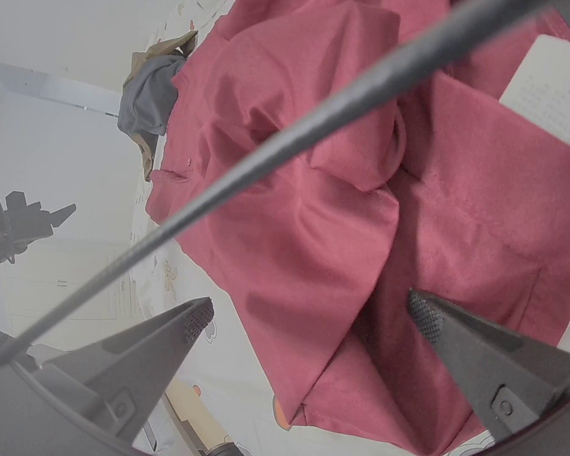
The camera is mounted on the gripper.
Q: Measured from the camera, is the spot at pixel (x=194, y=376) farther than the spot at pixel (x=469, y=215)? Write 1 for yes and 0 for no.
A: 1
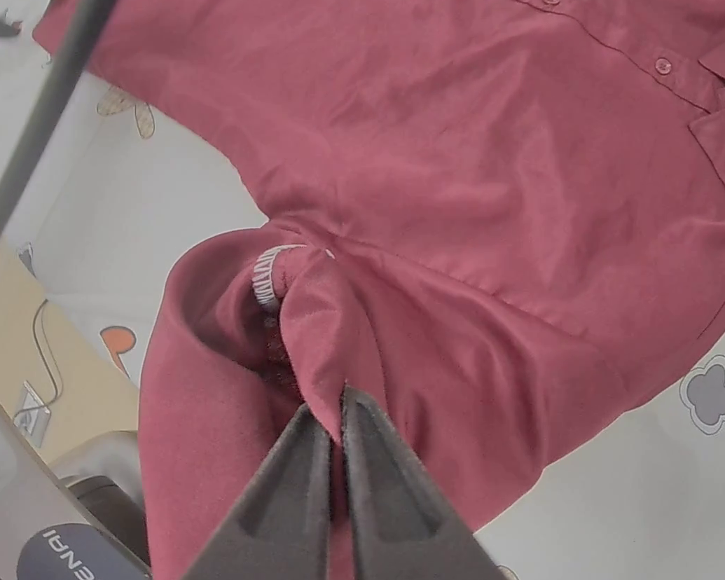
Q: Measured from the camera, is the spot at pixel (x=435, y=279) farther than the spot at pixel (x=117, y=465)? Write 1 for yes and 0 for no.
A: 0
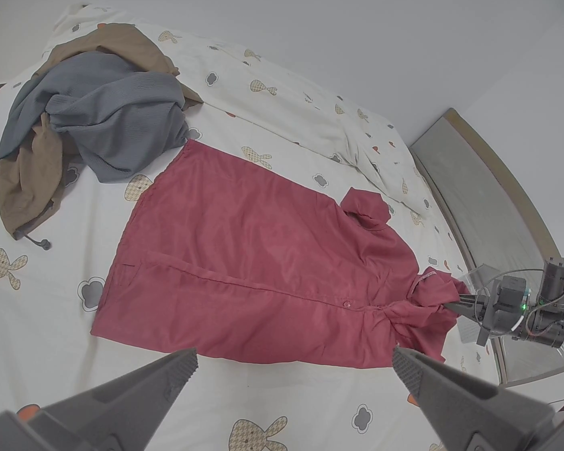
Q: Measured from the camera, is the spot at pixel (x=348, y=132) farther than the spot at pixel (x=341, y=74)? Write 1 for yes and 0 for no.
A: 0
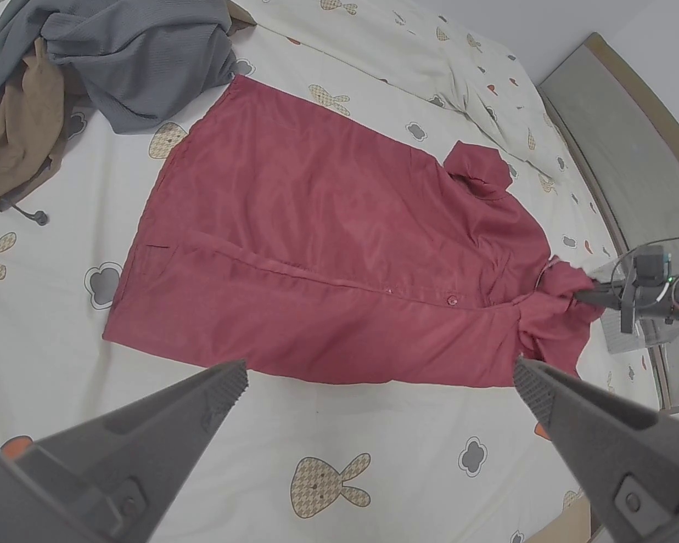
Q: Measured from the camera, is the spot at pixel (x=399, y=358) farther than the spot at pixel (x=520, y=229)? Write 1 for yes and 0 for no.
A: 0
